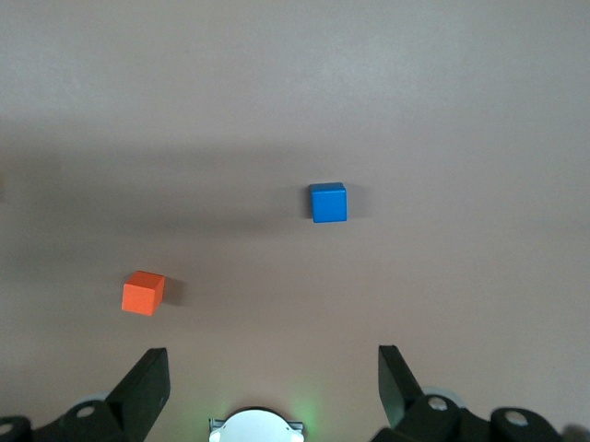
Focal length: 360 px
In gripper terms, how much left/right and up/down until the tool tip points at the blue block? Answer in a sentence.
You point straight at the blue block after moving 0.059 metres right and 0.057 metres up.
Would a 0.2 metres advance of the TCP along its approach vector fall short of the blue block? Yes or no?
Yes.
